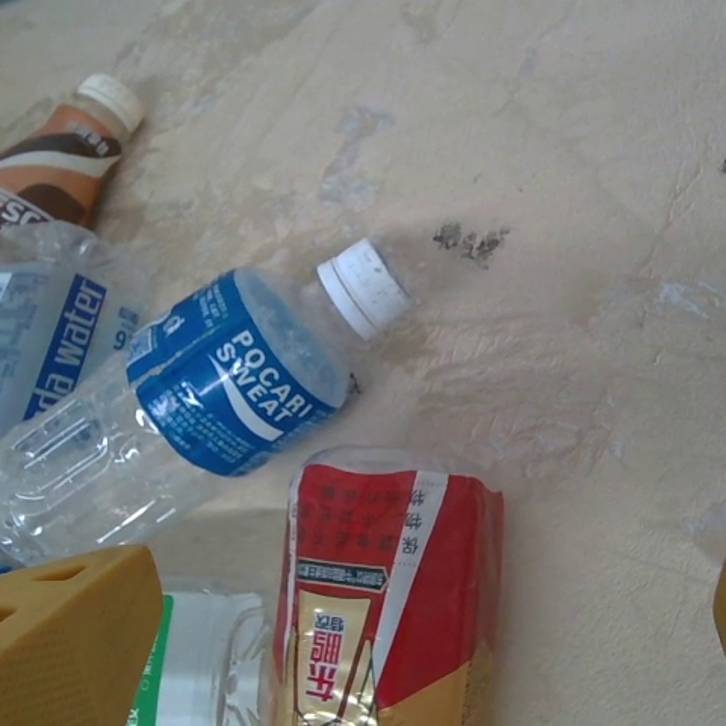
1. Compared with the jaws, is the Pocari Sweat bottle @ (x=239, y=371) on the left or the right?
Looks like left.
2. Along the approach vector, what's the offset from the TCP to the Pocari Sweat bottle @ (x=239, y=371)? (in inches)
About 3.7 in.
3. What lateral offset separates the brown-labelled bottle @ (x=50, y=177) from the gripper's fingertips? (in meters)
0.195 m to the left.
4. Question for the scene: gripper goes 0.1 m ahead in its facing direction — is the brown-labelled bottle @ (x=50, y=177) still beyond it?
yes
